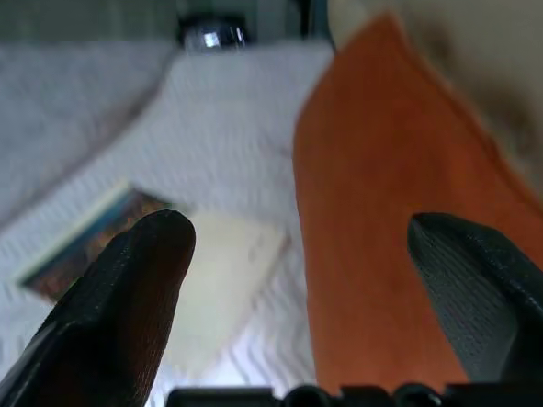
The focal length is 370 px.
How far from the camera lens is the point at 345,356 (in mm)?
291

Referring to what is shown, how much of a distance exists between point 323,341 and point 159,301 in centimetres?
27.6

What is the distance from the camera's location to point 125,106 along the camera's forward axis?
72.6cm

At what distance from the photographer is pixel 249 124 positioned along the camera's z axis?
0.704 m

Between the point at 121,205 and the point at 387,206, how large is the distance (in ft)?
1.284

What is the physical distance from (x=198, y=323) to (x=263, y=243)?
0.127 meters

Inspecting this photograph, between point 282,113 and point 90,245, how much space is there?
425 millimetres

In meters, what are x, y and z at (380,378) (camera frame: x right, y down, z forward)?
(0.074, 0.120, 0.254)

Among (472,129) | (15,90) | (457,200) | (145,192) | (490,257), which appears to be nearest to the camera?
(490,257)

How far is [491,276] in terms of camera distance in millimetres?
70

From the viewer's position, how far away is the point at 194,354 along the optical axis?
366 millimetres

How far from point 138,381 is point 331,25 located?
103.1 centimetres

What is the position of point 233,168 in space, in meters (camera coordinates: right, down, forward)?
(-0.061, -0.055, 0.597)

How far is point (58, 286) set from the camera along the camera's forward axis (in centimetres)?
43.1

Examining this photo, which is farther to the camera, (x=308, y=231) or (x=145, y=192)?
(x=145, y=192)

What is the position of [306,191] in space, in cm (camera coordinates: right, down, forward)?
(4.2, -1.4, 45.2)

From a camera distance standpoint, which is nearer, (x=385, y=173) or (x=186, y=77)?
(x=385, y=173)

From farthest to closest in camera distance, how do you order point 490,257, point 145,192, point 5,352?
1. point 145,192
2. point 5,352
3. point 490,257

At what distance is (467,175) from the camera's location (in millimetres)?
260

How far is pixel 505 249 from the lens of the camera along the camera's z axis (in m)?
0.075

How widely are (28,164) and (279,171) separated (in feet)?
1.270

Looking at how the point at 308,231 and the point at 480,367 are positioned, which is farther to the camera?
the point at 308,231

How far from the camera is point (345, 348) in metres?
0.291
